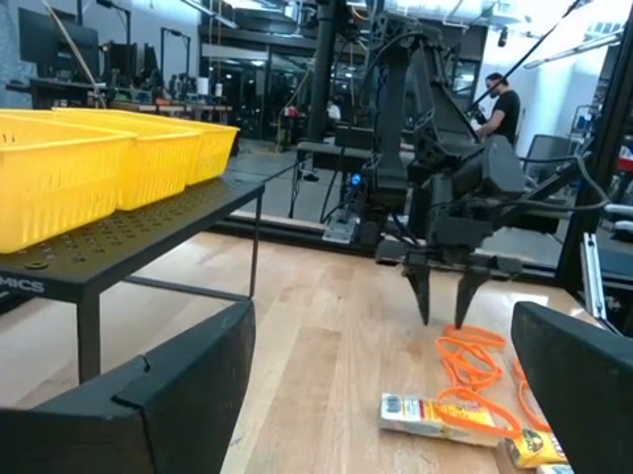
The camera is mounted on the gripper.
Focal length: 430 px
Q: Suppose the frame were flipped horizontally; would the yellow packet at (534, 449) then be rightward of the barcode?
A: no
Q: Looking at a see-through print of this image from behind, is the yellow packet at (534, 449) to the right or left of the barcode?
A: left
